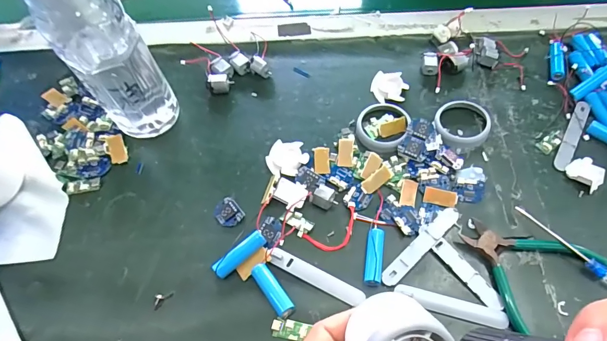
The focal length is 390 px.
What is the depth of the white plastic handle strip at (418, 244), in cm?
34.8
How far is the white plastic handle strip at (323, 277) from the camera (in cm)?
33.5
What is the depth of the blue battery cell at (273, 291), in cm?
32.2
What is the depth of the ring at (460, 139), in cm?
41.2
